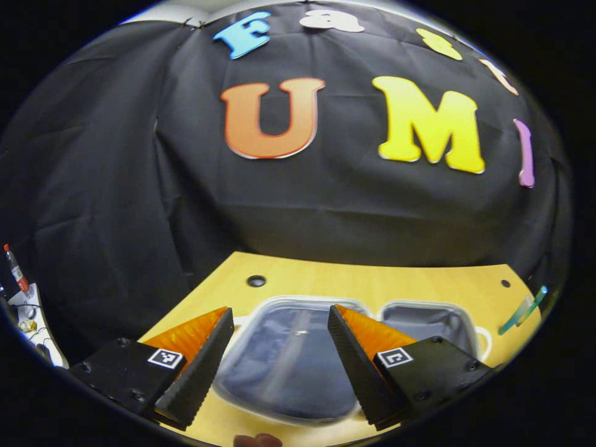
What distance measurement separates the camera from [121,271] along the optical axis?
1.426 ft

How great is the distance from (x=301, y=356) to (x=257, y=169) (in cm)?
48.6

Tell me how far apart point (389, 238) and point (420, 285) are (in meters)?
0.177

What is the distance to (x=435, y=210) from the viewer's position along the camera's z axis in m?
0.442

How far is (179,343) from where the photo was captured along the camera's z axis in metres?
0.074

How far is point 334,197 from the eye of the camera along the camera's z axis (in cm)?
49.3

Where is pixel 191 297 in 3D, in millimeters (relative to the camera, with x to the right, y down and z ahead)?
(-230, 184, 355)

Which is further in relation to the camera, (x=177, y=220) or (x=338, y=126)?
(x=177, y=220)

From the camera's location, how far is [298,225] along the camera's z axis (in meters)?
0.535

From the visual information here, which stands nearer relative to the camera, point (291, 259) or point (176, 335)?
point (176, 335)

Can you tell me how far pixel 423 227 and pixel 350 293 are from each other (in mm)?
290

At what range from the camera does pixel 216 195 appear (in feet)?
1.765

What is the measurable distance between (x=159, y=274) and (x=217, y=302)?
36.4 centimetres

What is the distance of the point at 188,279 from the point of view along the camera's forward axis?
2.064 ft

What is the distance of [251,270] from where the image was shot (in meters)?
0.493

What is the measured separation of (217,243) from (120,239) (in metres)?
0.345

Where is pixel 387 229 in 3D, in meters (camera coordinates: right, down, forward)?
(0.243, 0.017, 0.494)

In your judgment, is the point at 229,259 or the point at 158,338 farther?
the point at 229,259

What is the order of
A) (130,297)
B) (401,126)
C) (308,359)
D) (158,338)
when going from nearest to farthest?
(158,338), (308,359), (401,126), (130,297)

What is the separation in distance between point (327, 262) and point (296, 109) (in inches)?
19.39

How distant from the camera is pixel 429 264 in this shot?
511 millimetres

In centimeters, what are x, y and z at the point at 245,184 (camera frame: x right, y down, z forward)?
(-14.4, -12.4, 51.9)

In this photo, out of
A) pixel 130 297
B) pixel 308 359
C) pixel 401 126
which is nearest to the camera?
pixel 308 359
